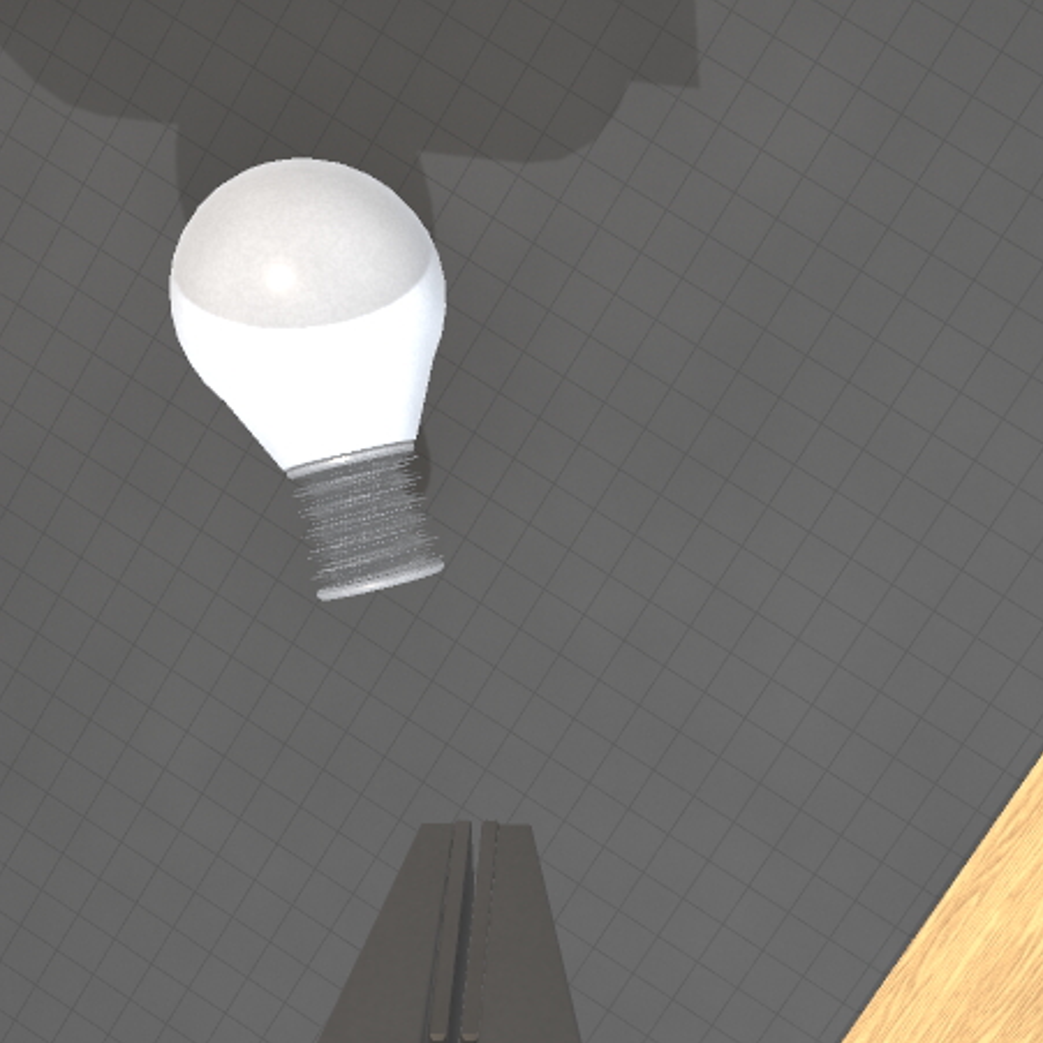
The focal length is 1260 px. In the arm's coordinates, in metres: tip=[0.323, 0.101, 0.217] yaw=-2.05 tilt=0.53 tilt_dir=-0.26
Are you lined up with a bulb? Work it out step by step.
Bulb: pixel (320, 348)
Spot straight below the gripper: (610, 636)
Offset right in the image ≈ -0.048 m
Offset up in the image ≈ 0.057 m
Image right, in the arm's axes = (cos(yaw), sin(yaw)) = (cos(-2.05), sin(-2.05)) = (-0.461, -0.887)
Image up, in the arm's axes = (-sin(yaw), cos(yaw)) = (0.887, -0.461)
Move = offset right · image right + offset up · image up = -0.048 · (-0.461, -0.887) + 0.057 · (0.887, -0.461) = (0.073, 0.016) m
Goal = tip + move = (0.323, 0.101) + (0.073, 0.016) = (0.396, 0.117) m
Length of the move = √(0.073² + 0.016²) = 0.075 m
Lined up (within 0.02 m)? 0.075 ≥ 0.02, so no
